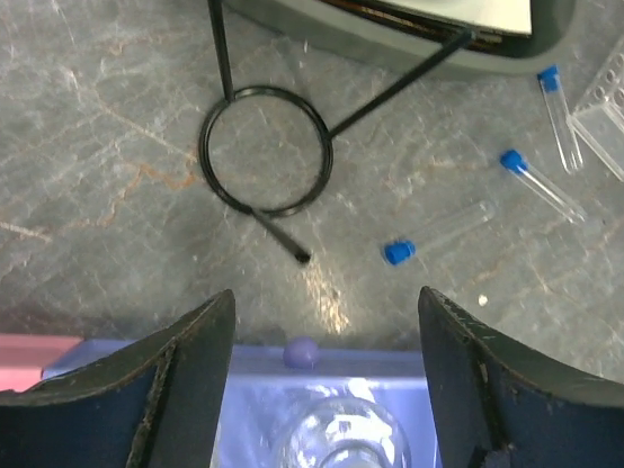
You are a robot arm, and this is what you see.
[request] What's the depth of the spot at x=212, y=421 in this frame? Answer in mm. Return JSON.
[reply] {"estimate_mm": 121}
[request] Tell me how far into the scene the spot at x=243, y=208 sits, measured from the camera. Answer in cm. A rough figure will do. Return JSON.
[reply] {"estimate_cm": 27}
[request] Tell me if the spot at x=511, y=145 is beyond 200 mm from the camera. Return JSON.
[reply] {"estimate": true}
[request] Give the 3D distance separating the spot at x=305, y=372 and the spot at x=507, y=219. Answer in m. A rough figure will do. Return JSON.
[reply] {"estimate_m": 0.20}
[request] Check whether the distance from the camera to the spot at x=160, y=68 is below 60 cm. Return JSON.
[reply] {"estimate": true}
